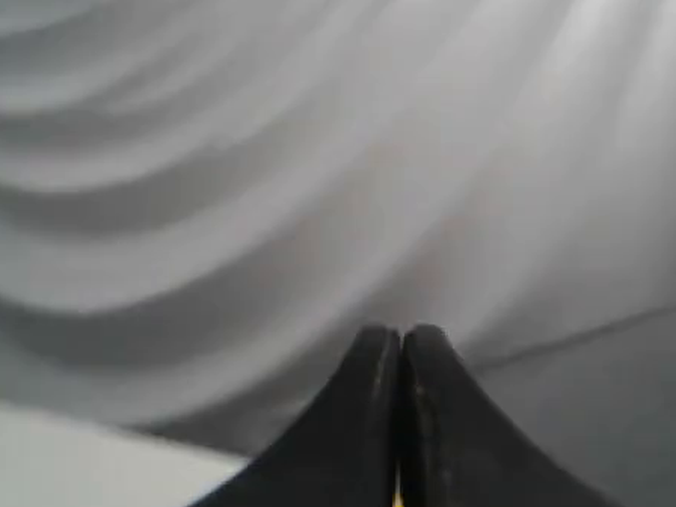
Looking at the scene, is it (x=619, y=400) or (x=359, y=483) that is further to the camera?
(x=619, y=400)

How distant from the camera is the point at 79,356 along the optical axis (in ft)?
5.05

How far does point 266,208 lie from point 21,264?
555 mm

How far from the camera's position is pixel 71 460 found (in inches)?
38.47

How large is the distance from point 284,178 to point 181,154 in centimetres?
20.4

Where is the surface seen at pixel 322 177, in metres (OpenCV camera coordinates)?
(-0.028, -0.133, 1.293)

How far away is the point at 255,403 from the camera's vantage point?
1.41 meters

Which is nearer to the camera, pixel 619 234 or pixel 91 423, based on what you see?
pixel 619 234

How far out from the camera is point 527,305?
120.6cm

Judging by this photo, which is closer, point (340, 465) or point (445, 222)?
point (340, 465)

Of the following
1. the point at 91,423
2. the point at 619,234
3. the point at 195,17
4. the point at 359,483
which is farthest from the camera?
the point at 91,423

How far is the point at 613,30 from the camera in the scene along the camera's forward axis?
3.549 ft

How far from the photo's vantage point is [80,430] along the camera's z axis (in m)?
1.06

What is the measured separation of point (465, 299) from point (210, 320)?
486mm

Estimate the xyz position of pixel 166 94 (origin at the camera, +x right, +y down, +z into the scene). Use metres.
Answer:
(-0.310, -0.290, 1.365)

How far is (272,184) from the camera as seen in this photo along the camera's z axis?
4.364 feet

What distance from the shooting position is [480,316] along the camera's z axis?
4.066ft

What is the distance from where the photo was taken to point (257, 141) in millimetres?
1327

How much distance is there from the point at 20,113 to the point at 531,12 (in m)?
1.00

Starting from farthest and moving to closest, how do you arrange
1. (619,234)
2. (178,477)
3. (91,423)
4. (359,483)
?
(91,423), (619,234), (178,477), (359,483)

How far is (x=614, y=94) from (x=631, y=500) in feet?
2.09

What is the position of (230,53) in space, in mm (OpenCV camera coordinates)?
(-190, -353, 1311)

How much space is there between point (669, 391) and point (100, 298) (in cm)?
104.1
